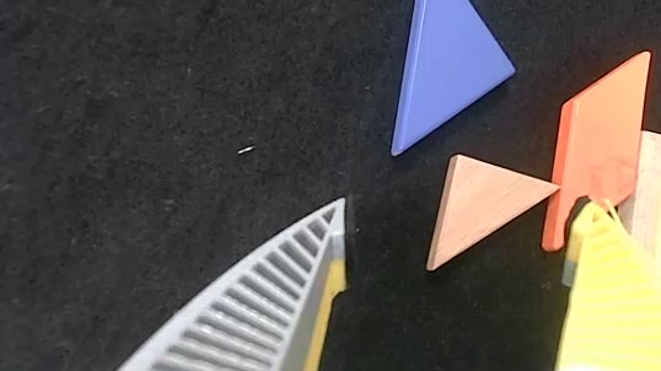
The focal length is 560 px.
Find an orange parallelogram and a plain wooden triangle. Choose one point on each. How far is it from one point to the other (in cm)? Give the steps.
Orange parallelogram: pixel (602, 144), depth ≈ 18.0 cm
Plain wooden triangle: pixel (485, 211), depth ≈ 17.0 cm
Difference in the image plane ≈ 4.4 cm
Depth difference = 18.0 − 17.0 = 1.0 cm
Distance = √(difference in the image plane² + depth difference²) = √(4.4² + 1.0²) = 4.5 cm
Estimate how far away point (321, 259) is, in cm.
11.6
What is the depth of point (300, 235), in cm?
12.4
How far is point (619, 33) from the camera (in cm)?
19.3
